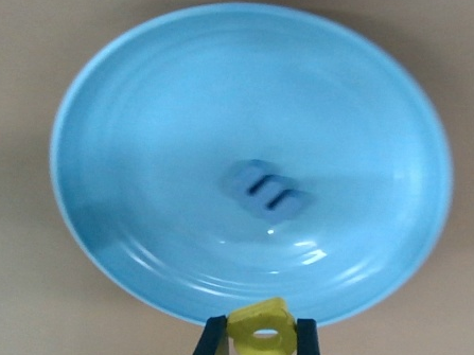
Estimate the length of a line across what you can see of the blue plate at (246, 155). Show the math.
Physical size ≈ 18.9 cm
Edge pixels: (51, 161), (451, 165)
Size in pixels = √((451 - 51)² + (165 - 161)²) = 400 px
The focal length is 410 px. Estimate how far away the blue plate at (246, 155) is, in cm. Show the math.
Distance = focal length · physical size / size in pixels = 410 · 18.9 / 400 = 19.4 cm
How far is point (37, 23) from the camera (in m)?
0.18
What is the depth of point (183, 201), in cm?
23.1
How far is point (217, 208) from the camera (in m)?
0.23
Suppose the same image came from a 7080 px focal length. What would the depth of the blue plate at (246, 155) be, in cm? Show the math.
Distance = focal length · physical size / size in pixels = 7080 · 18.9 / 400 = 334.5 cm
